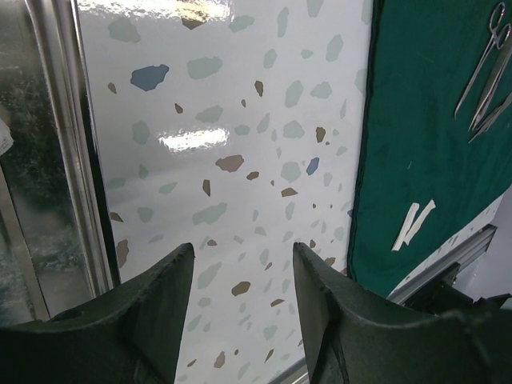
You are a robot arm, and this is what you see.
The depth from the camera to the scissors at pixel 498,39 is 14.2 in.
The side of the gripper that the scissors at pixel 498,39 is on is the right.
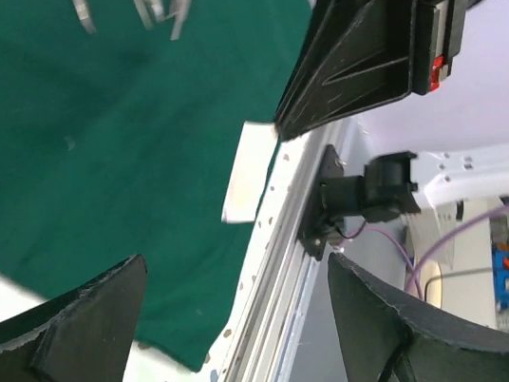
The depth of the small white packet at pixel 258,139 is 8.3 in.
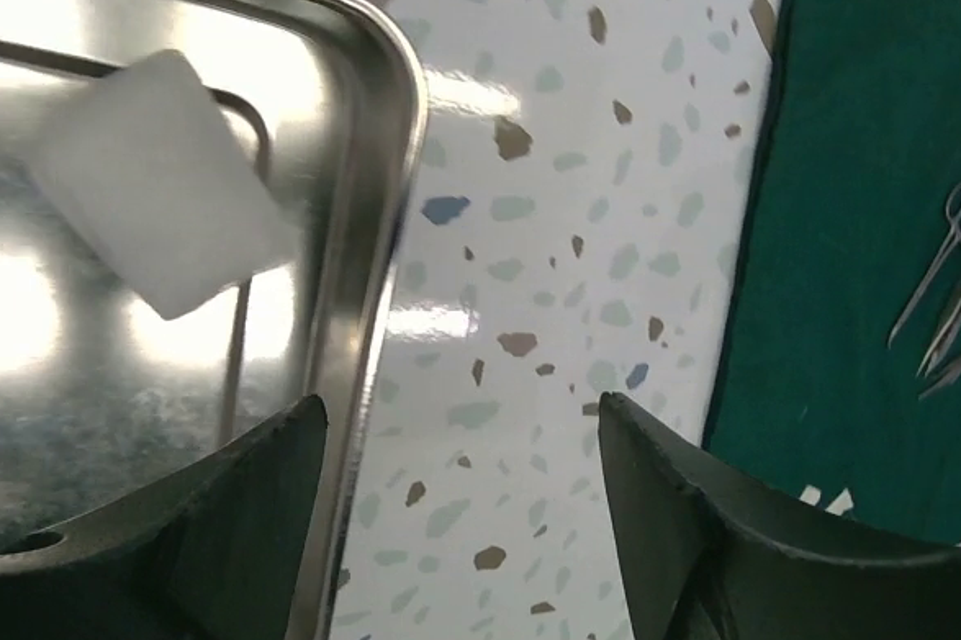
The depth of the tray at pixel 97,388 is 7.9 in.
